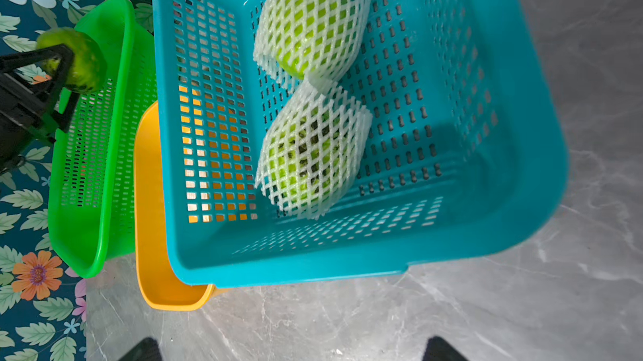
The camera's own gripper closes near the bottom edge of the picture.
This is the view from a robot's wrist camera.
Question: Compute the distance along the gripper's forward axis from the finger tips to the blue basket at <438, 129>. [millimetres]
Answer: roughly 150 mm

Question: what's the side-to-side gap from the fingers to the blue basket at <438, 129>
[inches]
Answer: right by 4.7 in

